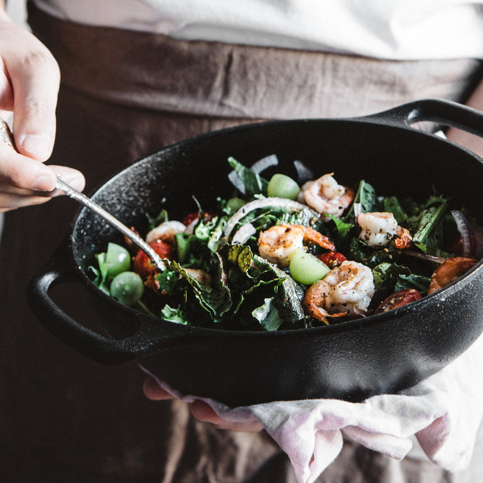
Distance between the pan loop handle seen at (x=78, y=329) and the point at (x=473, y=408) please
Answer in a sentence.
The segment joining the pan loop handle seen at (x=78, y=329) and the point at (x=473, y=408) has a length of 24.8 centimetres.
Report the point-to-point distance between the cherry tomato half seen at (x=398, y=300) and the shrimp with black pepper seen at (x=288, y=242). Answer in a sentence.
The Euclidean distance from the cherry tomato half seen at (x=398, y=300) to the shrimp with black pepper seen at (x=288, y=242) measures 8.3 centimetres.
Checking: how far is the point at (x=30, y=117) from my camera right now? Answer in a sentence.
The camera is separated from the point at (x=30, y=117) by 44.6 centimetres.
